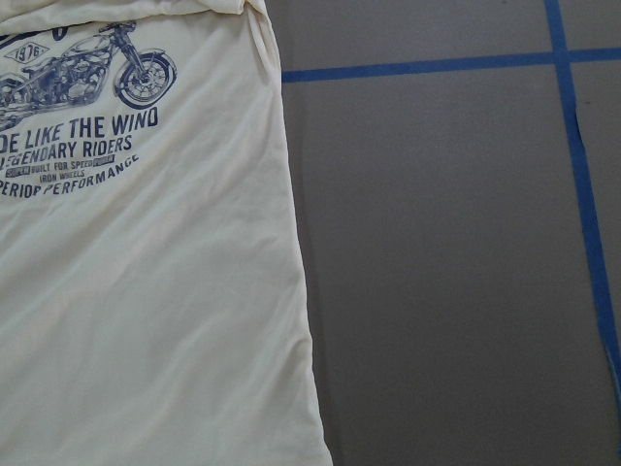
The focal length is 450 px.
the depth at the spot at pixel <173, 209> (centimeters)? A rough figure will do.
It's roughly 32cm from the lens.
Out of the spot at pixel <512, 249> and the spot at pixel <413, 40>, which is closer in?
That's the spot at pixel <512, 249>.
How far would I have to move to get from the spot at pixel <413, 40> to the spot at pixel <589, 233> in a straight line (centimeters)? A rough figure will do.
Around 18cm, point to point.
